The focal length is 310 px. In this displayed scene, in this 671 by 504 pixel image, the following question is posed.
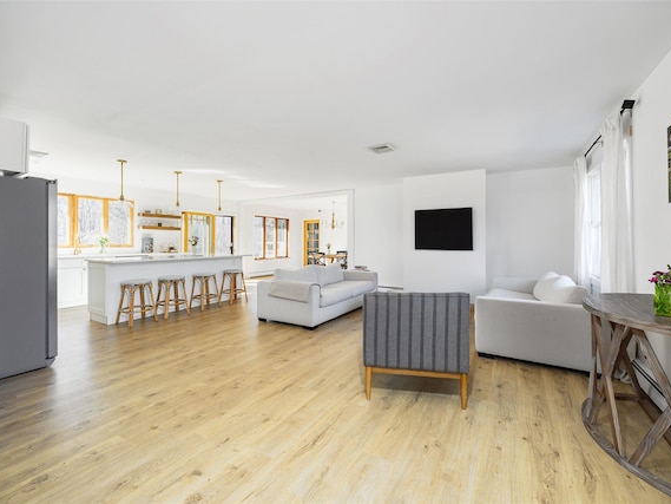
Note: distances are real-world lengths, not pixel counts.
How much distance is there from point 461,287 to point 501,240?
1.22 metres

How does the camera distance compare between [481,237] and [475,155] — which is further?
[481,237]

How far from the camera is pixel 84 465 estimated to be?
5.61ft

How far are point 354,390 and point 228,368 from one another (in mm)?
1266

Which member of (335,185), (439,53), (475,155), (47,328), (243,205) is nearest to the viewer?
(439,53)

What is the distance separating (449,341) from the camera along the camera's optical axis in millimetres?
2269

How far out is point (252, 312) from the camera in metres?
5.50

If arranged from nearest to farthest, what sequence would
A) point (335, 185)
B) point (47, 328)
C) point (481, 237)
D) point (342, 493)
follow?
point (342, 493) < point (47, 328) < point (481, 237) < point (335, 185)

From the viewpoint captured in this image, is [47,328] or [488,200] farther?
[488,200]

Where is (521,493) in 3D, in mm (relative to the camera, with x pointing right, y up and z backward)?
(894, -1161, -1505)

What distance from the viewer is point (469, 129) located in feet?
12.0

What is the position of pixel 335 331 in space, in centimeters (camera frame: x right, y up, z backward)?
(0, -108, -431)

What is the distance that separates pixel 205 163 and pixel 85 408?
3.95 metres

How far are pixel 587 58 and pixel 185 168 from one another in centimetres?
556

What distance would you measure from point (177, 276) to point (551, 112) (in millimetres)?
5693

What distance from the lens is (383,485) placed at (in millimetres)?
1567

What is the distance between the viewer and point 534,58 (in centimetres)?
224

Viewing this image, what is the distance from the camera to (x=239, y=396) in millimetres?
2498

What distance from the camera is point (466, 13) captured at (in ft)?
5.87

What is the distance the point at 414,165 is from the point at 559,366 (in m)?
3.62

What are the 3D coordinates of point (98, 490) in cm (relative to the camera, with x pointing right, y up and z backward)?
(-115, -116, -154)

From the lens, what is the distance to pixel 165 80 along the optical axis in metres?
2.56

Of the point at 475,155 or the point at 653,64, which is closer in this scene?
the point at 653,64
